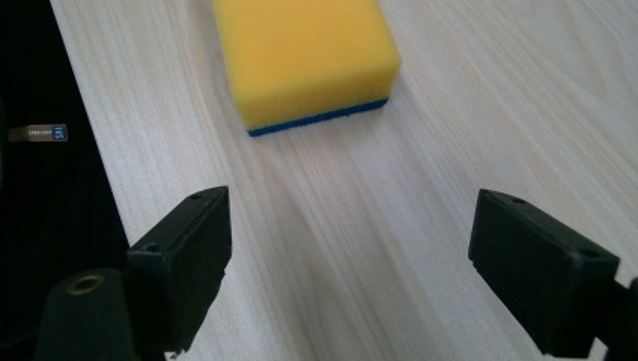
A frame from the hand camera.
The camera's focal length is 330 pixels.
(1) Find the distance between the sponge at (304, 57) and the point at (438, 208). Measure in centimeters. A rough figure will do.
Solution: 9 cm or so.
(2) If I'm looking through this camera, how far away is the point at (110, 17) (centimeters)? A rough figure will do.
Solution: Close to 17 cm.
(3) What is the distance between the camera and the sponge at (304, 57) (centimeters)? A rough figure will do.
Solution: 13 cm, roughly.
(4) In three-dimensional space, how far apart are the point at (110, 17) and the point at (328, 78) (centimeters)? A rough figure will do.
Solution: I get 13 cm.
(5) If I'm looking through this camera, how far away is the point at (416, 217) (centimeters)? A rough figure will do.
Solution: 15 cm or so.
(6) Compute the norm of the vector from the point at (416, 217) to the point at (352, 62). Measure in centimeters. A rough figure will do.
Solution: Estimated: 7 cm.
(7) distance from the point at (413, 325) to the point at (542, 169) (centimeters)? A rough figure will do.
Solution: Somewhere around 9 cm.
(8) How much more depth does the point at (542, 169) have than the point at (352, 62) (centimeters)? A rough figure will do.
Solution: Close to 2 cm.
